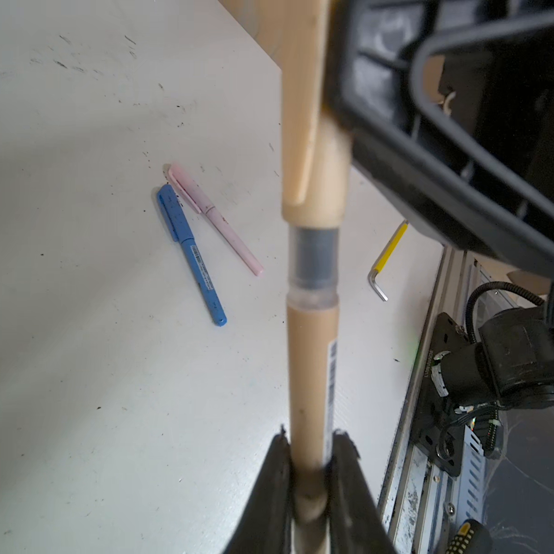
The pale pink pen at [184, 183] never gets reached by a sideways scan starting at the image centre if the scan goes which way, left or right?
right
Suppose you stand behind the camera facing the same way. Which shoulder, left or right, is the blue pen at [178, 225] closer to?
left
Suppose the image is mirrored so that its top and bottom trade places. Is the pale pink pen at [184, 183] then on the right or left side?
left
